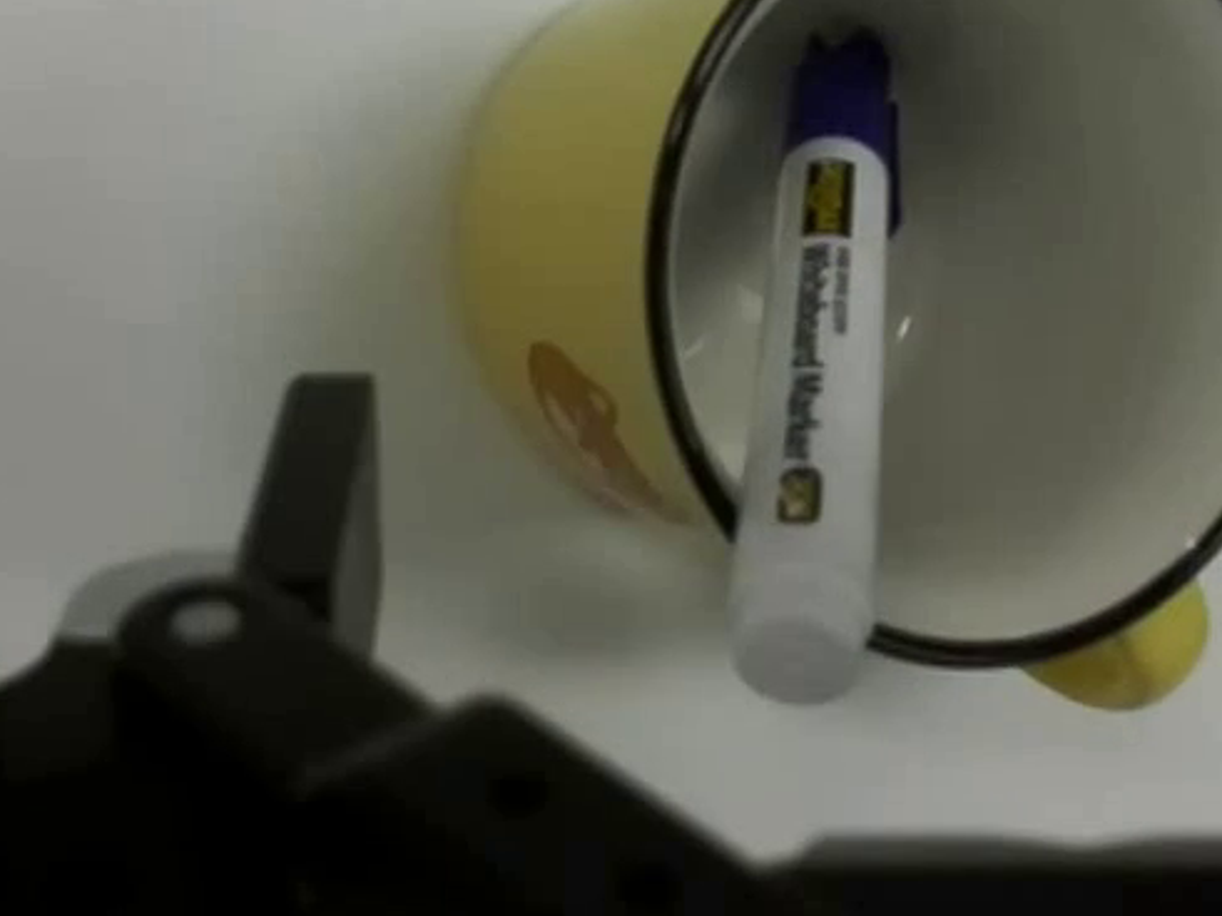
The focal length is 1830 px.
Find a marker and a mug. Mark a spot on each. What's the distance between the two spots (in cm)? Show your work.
Marker: at (807, 501), depth ≈ 19.0 cm
Mug: at (1106, 245), depth ≈ 25.6 cm
Gap across the image ≈ 5.8 cm
Depth gap = 25.6 - 19.0 = 6.6 cm
Total distance = √(gap across the image² + depth gap²) = √(5.8² + 6.6²) = 8.8 cm
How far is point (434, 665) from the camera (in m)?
0.28
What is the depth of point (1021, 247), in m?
0.27
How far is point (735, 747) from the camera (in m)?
0.30
